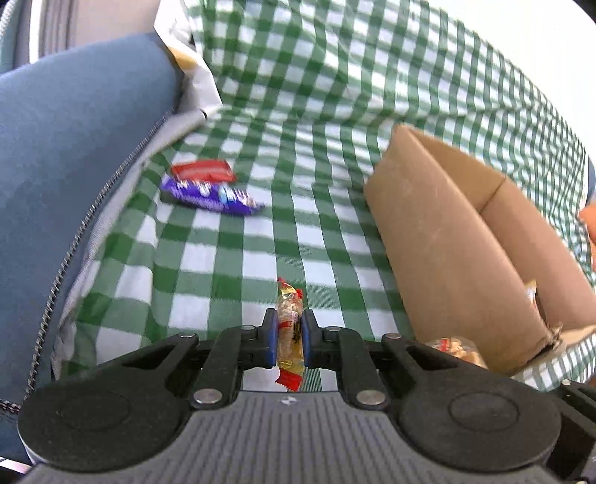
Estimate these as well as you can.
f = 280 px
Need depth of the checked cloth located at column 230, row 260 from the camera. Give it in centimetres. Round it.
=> About 26 cm.
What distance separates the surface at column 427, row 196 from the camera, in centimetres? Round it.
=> About 27 cm.
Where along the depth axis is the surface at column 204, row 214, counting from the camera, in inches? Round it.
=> About 12 in.
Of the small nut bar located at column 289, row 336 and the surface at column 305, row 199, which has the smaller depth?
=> The small nut bar located at column 289, row 336.
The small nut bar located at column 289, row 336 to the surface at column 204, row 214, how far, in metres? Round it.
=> About 0.20 m.
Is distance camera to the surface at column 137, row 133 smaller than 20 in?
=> Yes.
